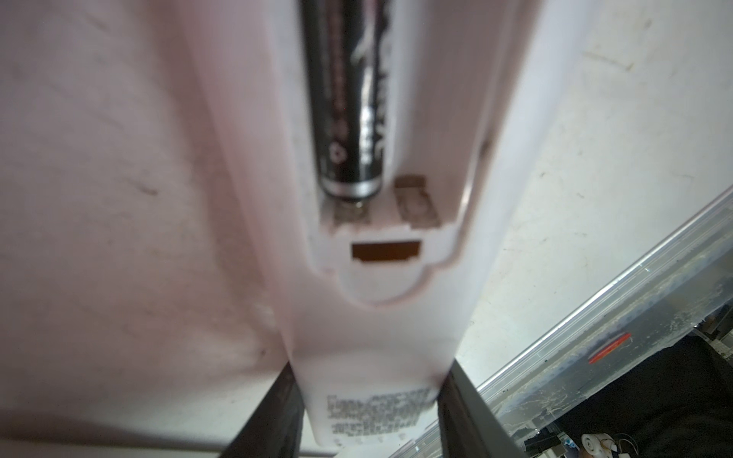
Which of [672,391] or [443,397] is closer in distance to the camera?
[443,397]

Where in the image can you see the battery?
(348, 100)

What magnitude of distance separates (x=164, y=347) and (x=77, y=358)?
17 mm

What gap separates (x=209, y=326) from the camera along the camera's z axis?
2.80 inches

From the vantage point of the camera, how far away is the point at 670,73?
0.257 ft

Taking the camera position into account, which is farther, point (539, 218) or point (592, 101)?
point (539, 218)

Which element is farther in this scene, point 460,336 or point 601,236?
point 601,236

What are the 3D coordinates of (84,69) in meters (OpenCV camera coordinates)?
(-0.040, -0.020, 0.036)

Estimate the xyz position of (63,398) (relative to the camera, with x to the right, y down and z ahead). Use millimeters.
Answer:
(-80, 42, 67)

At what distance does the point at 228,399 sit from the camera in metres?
0.093

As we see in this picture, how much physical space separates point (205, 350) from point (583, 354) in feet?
1.097

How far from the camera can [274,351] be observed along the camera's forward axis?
0.087 meters

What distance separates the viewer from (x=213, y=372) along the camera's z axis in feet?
0.269

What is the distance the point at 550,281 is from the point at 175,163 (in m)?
0.165

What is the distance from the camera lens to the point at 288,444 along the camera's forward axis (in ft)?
0.251

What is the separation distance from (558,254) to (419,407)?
0.094m

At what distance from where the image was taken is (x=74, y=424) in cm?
7.3

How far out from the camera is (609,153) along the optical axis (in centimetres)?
8.9
